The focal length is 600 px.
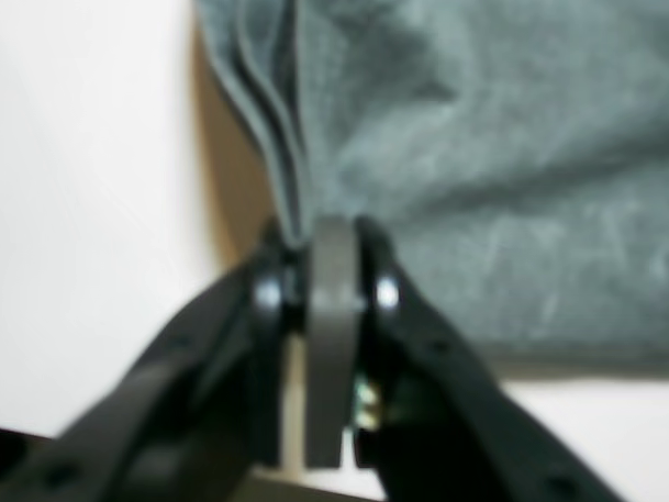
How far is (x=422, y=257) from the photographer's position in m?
0.134

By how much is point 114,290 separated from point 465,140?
96 mm

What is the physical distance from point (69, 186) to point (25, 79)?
0.029 metres

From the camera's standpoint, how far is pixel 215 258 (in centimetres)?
15.3

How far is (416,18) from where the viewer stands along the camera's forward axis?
12.9cm

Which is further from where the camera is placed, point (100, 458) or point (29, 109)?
point (29, 109)

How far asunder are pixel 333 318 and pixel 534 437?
36 mm

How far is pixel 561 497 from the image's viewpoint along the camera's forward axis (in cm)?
5.8

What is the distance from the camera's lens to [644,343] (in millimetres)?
134

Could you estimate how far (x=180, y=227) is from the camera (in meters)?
0.153

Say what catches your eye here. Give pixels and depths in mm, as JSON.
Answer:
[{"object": "t-shirt", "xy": [638, 143], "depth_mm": 131}]

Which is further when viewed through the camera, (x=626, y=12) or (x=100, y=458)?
(x=626, y=12)

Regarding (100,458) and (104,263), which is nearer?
(100,458)

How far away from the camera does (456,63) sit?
13.1 cm

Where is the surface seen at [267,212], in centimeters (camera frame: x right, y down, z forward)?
(-1.7, -0.9, 15.0)

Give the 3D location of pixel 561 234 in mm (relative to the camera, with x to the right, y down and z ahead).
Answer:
(49, -3, 133)

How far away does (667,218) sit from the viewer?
132 mm
